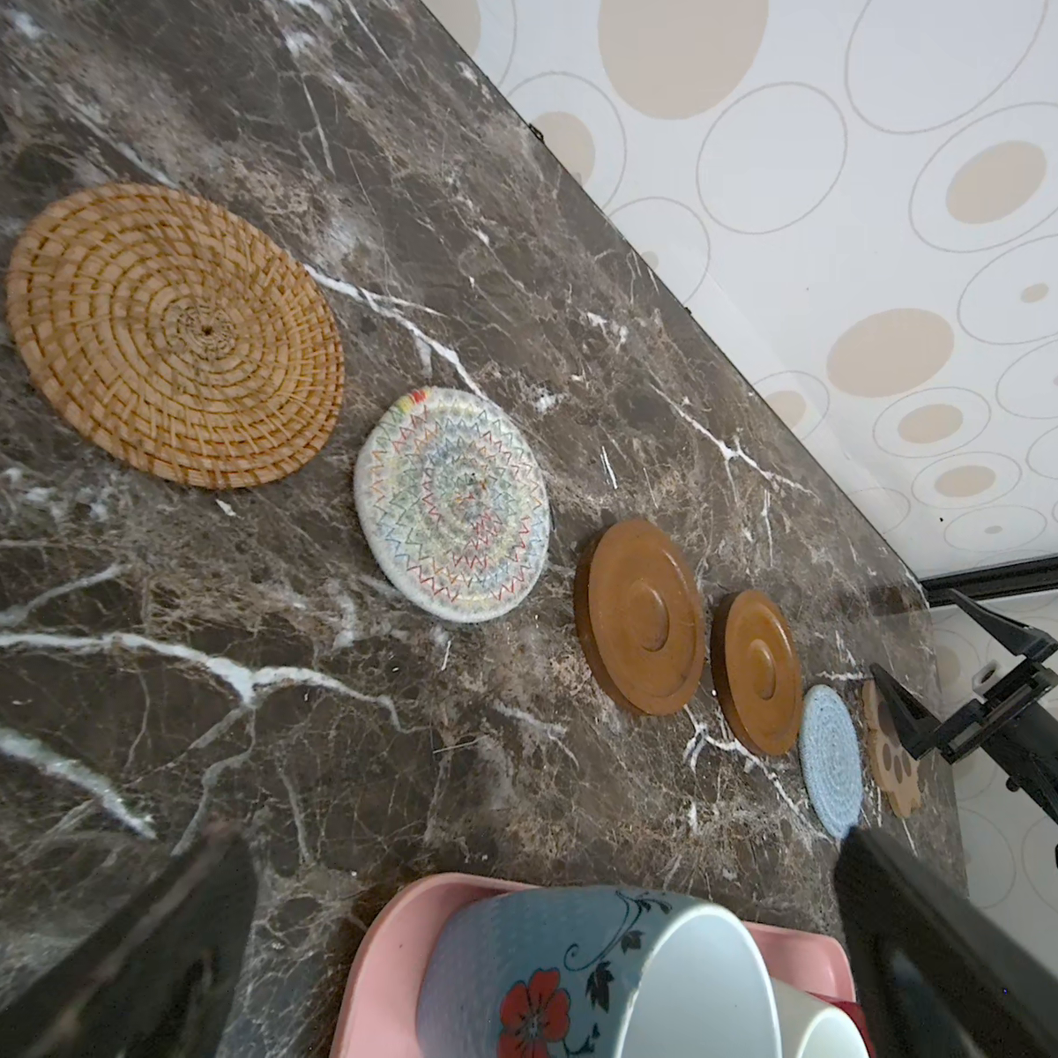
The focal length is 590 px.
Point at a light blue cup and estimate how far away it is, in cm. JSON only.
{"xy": [603, 972], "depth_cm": 15.7}
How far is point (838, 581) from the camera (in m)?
0.595
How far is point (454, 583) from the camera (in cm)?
26.3
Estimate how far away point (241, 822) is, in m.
0.192
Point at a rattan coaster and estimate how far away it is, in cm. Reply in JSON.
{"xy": [168, 321], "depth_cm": 20.7}
